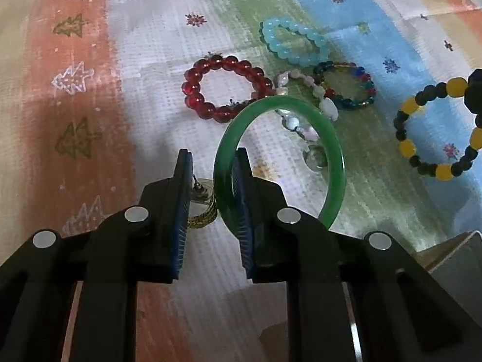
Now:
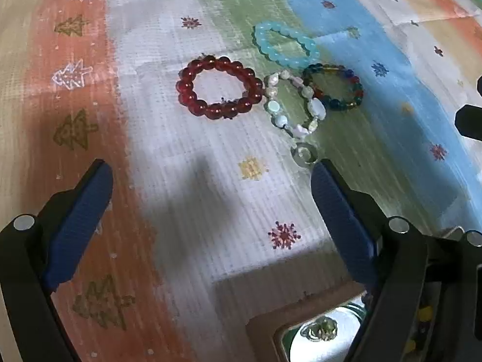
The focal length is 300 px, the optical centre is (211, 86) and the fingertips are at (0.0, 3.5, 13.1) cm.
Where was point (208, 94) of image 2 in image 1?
[215, 96]
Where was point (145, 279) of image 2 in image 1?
[155, 294]
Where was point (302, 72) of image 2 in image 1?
[313, 70]
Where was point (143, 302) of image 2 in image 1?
[153, 317]
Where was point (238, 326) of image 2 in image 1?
[251, 338]
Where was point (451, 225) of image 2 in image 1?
[467, 229]
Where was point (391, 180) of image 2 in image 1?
[405, 183]
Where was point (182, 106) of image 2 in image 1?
[190, 110]
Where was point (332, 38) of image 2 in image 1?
[342, 34]
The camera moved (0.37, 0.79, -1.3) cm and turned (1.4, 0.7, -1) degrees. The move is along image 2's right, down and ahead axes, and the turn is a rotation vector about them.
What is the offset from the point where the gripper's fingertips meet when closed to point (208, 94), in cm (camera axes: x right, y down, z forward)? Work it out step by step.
Match in image 1: (215, 96)
Lens distortion: small
With the camera's turn undone = (215, 96) rotated by (-1.4, -0.7, 1) degrees = (211, 103)
Parallax in y = 103 − 94 = 9 px, too small to triangulate
Estimated depth ≈ 26.7 cm
Right of the camera = (x − centre x) × depth ÷ focal length = (208 − 211) × 26.7 ÷ 300 = -0.3 cm
Down from the camera = (y − centre y) × depth ÷ focal length = (94 − 86) × 26.7 ÷ 300 = 0.7 cm
Offset = (right, down, depth) − fingertips = (-0.3, 0.7, 26.7) − (0.0, 3.5, 13.1) = (-0.3, -2.8, 13.6) cm
Would closing now pinch that exact spot? no
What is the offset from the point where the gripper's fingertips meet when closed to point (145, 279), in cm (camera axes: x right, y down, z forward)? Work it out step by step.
Match in image 1: (155, 294)
Lens distortion: too large to triangulate
Estimated depth ≈ 16.4 cm
Right of the camera ≈ -4.3 cm
Down from the camera ≈ 12.7 cm
Offset = (right, down, depth) − fingertips = (-4.3, 12.7, 16.4) − (0.0, 3.5, 13.1) = (-4.3, 9.2, 3.3) cm
Would closing now pinch that exact spot? no
